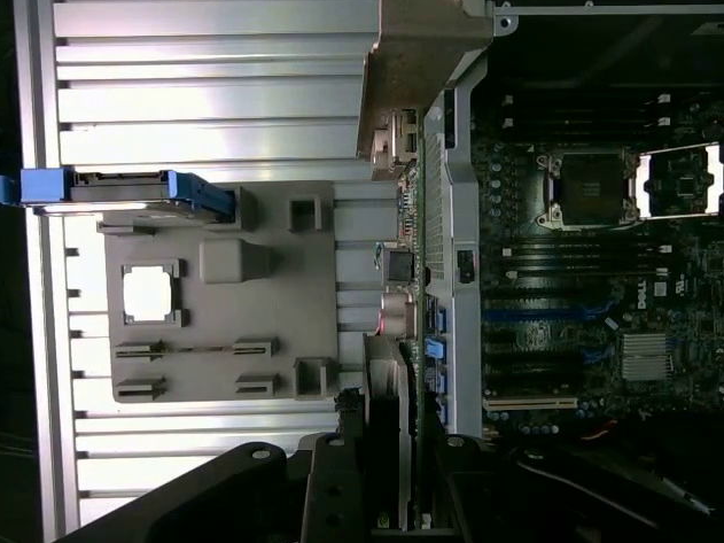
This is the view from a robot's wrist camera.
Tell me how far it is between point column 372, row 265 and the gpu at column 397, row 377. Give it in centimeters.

31.0 cm

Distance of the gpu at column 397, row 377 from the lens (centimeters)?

13.0 cm

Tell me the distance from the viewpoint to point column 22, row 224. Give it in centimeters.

127.3 cm

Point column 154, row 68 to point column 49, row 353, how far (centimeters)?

29.5 cm

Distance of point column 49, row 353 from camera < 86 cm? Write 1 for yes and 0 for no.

1

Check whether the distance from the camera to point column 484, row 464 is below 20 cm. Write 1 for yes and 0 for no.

1

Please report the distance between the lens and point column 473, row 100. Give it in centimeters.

41.3 cm

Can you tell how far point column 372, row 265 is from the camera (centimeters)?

43.8 cm

